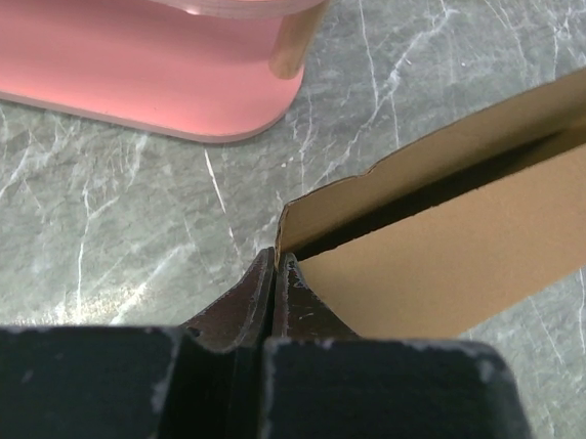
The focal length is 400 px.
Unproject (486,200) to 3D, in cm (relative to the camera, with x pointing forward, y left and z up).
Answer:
(19.8, -9.6, 1.0)

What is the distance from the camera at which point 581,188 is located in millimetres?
212

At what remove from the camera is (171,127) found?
34.6cm

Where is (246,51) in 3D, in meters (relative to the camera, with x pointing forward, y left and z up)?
(0.378, 0.044, 0.160)

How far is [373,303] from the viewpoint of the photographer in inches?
7.04

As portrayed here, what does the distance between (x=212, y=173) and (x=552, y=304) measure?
0.39 meters

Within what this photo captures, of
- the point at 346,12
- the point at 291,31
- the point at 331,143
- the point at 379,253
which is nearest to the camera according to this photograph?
the point at 379,253

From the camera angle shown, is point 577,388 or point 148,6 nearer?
point 148,6

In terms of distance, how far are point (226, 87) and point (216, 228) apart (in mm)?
130

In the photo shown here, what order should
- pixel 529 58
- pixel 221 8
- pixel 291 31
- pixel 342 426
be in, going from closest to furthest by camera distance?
1. pixel 342 426
2. pixel 221 8
3. pixel 291 31
4. pixel 529 58

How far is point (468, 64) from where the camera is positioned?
0.49 m

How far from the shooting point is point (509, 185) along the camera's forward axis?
0.20 metres

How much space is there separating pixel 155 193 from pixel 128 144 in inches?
2.05

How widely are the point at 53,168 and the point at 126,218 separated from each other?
0.244 ft

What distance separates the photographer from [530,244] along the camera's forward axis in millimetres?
199

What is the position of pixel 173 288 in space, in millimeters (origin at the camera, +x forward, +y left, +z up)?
(342, 101, -58)

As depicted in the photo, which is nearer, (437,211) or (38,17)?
(437,211)

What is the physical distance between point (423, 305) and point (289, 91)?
0.26 meters

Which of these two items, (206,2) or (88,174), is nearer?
(206,2)

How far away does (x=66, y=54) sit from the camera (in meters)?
0.34

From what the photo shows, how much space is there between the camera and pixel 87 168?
1.138 feet

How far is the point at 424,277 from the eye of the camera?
18.5 cm

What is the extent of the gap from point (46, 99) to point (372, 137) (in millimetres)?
304
